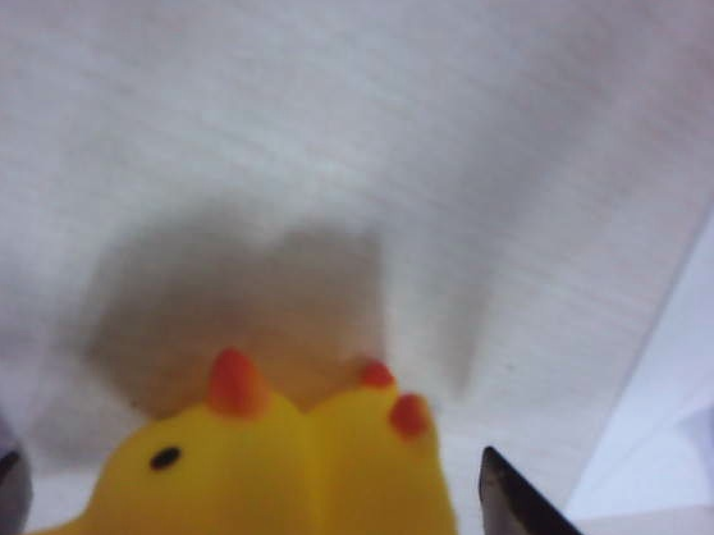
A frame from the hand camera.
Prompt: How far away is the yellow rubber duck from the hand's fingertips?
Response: 1.7cm, roughly.

